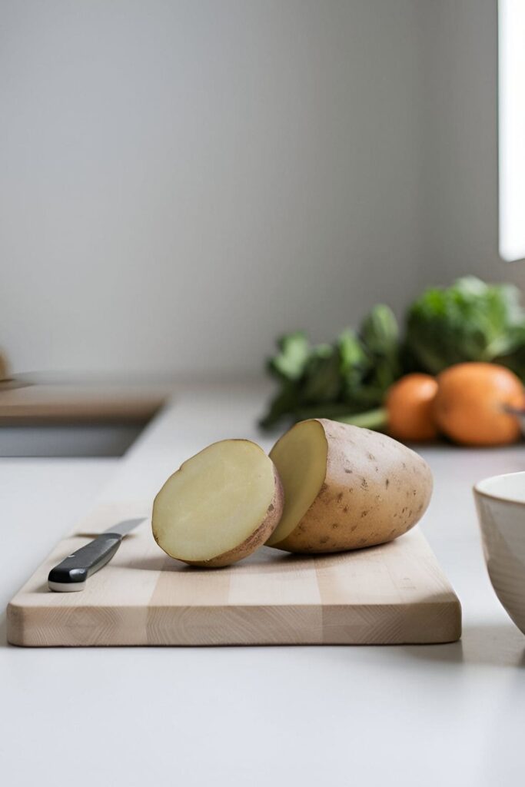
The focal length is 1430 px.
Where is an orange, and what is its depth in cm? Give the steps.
Location: (412, 407)
Edges: (409, 440), (415, 373)
Span in the image = sqrt((415 - 409)^2 + (440 - 373)^2) = 67 px
True span ≈ 6.6 cm
Depth = focal length * true span / span in the image = 1430 * 6.6 / 67 = 140.9 cm
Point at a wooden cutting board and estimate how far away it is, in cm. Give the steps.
Location: (240, 597)
Edges: (10, 603), (454, 597)
Span in the image = sqrt((454 - 10)^2 + (603 - 597)^2) = 444 px
True span ≈ 21.6 cm
Depth = focal length * true span / span in the image = 1430 * 21.6 / 444 = 69.6 cm
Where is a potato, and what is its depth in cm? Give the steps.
Location: (346, 488)
Edges: (284, 488), (430, 486)
Span in the image = sqrt((430 - 284)^2 + (488 - 486)^2) = 146 px
True span ≈ 8.0 cm
Depth = focal length * true span / span in the image = 1430 * 8.0 / 146 = 78.4 cm
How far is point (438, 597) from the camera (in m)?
0.694
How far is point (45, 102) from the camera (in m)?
0.749
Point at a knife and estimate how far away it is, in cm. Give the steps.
Location: (89, 558)
Edges: (50, 589), (143, 516)
Span in the image = sqrt((143 - 50)^2 + (589 - 516)^2) = 118 px
True span ≈ 6.2 cm
Depth = focal length * true span / span in the image = 1430 * 6.2 / 118 = 75.1 cm
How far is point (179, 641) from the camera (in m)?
0.691
